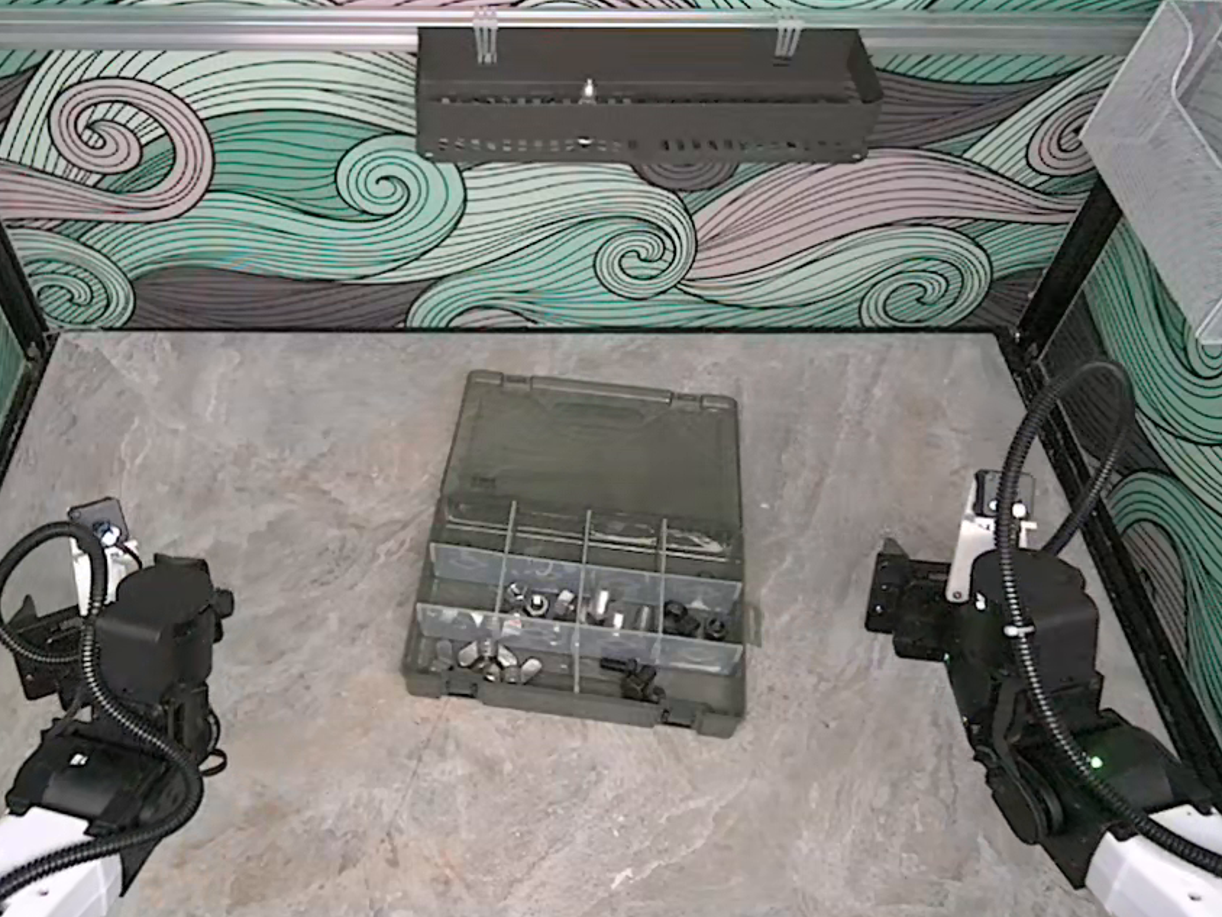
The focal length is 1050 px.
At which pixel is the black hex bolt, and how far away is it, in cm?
(637, 685), 93.4 cm
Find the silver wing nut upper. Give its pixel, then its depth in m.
(497, 662), 0.955 m
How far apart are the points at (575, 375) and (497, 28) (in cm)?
40.3
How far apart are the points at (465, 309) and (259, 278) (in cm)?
24.5
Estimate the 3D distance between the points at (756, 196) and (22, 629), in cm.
83.9
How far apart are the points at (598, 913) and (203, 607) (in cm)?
43.0
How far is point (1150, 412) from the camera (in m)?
1.073
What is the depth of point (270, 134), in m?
1.077
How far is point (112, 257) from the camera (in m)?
1.194
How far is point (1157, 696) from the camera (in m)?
0.966
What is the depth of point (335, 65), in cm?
102.0
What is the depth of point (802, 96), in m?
0.967
